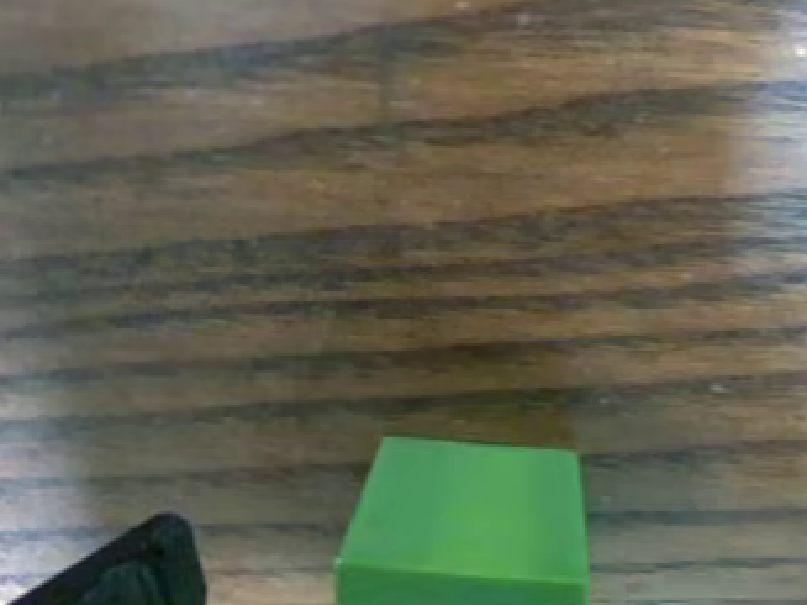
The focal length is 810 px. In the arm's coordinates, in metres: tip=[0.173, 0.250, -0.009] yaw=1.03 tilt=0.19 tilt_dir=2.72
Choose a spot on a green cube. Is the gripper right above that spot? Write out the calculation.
Green cube: at (465, 596)
Going straight down, the gripper lands at: (509, 565)
Offset right in the picture ≈ -0.004 m
Offset up in the picture ≈ 0.007 m (measured parallel to the ground, though from here the point appears below the landing spot)
Picture right, in the arm's axes = (cos(yaw), sin(yaw)) = (cos(1.03), sin(1.03)) = (0.515, 0.857)
Picture up, in the arm's axes = (-sin(yaw), cos(yaw)) = (-0.857, 0.515)
Move = offset right · picture right + offset up · picture up = -0.004 · (0.515, 0.857) + 0.007 · (-0.857, 0.515) = (-0.008, 0.000) m
Target = tip + move = (0.173, 0.250) + (-0.008, 0.000) = (0.165, 0.250) m
Length of the move = √((-0.008)² + 0.000²) = 0.008 m
Lined up (within 0.02 m)? 0.008 < 0.02, so yes
